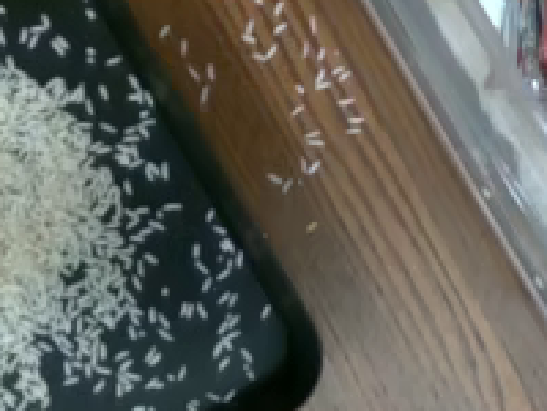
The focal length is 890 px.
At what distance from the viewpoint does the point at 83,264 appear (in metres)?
0.354

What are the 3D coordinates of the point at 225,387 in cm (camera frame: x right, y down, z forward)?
(-1.9, 7.3, 35.6)

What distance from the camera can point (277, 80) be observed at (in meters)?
0.362

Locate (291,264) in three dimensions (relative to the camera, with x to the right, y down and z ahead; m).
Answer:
(0.008, 0.024, 0.361)

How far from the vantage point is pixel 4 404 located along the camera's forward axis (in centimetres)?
35.2

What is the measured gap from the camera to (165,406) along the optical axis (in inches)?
13.97

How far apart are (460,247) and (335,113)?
76 mm

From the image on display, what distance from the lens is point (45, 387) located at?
1.157 feet

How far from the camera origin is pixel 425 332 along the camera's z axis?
1.190 feet

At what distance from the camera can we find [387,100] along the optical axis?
36.4cm

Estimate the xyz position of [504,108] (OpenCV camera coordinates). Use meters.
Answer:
(0.090, -0.037, 0.342)

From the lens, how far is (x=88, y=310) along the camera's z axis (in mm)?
354

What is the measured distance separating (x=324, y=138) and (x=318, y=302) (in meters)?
0.067

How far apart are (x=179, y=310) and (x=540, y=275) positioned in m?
0.148

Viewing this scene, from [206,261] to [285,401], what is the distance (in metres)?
0.065

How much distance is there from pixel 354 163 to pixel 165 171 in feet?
0.250

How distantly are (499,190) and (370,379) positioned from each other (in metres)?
0.093

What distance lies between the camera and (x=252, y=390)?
35.7 cm
